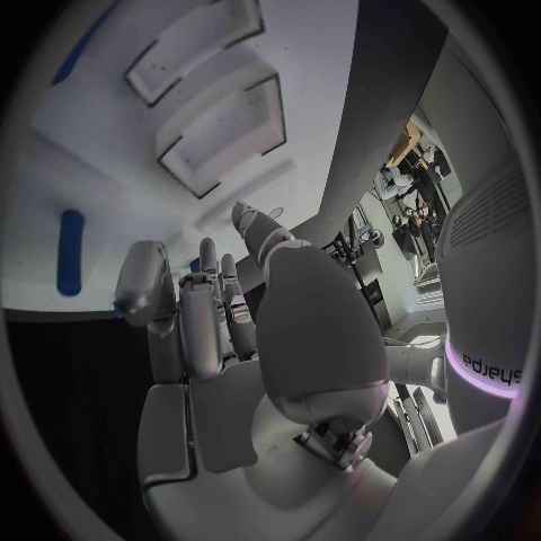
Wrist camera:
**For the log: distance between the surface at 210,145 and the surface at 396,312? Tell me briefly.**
approx 386.7 centimeters

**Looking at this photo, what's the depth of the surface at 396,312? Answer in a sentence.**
The surface at 396,312 sits about 254.8 centimeters away.

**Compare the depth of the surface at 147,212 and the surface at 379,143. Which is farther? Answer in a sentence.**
The surface at 379,143 is farther.

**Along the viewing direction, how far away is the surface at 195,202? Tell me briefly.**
Roughly 11.7 centimeters from the viewpoint.

